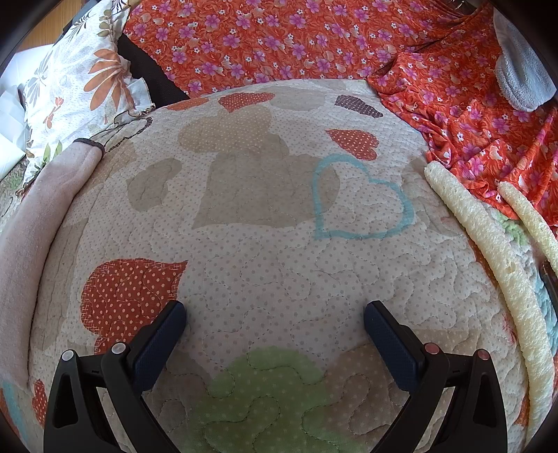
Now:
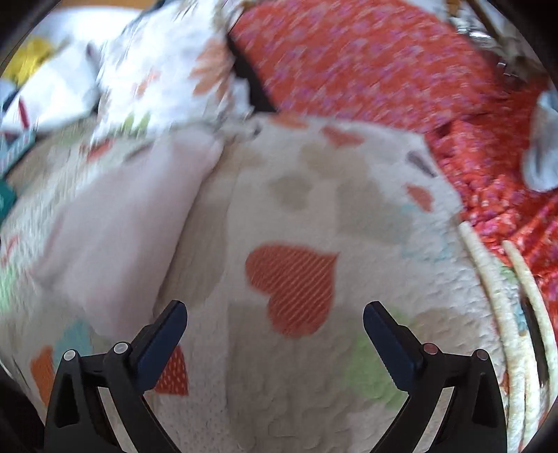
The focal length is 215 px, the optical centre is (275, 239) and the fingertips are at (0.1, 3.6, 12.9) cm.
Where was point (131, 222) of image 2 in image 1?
out of view
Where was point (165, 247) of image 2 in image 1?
[19, 284]
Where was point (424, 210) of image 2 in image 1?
[362, 158]
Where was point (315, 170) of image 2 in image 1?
[190, 146]
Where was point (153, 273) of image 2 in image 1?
[12, 312]
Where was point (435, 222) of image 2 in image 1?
[383, 172]
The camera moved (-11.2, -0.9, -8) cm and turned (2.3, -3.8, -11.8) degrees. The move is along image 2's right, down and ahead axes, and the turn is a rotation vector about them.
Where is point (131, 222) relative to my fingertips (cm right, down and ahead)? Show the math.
Match in image 1: out of view, so can't triangulate
Depth: about 14.2 cm
Right of the camera: about -11.4 cm
Down from the camera: about -1.4 cm
From the fingertips = (right, down, depth) - fingertips = (-11.4, -1.4, 14.2) - (0.1, 3.6, 12.9) = (-11.5, -5.0, 1.3) cm
Between the fingers? no
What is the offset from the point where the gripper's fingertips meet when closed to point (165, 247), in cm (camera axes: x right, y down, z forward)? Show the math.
Match in image 1: (19, 284)
Lens distortion: too large to triangulate
Depth: about 15.9 cm
Right of the camera: about -9.0 cm
Down from the camera: about 0.7 cm
From the fingertips = (right, down, depth) - fingertips = (-9.0, 0.7, 15.9) - (0.1, 3.6, 12.9) = (-9.1, -2.9, 3.0) cm
Between the fingers? no
